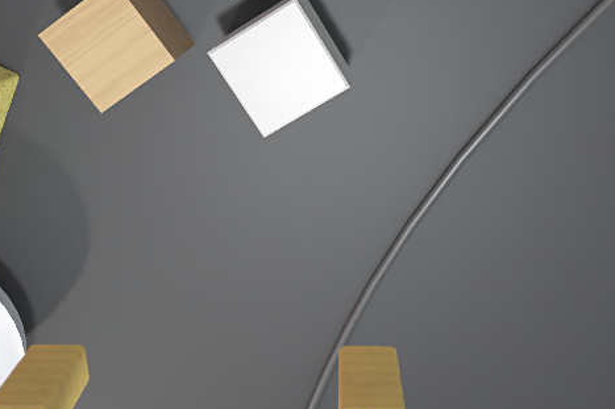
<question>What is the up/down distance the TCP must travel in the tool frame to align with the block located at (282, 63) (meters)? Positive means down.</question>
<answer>-0.012</answer>
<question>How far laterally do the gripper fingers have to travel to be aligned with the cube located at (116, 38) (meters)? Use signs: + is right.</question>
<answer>-0.090</answer>
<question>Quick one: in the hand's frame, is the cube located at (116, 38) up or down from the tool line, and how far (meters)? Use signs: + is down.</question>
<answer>-0.024</answer>
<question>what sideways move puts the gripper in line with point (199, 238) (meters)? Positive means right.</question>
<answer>-0.065</answer>
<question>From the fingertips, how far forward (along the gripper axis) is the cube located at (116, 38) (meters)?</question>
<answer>0.234</answer>
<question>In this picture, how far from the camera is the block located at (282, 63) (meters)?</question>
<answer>0.336</answer>
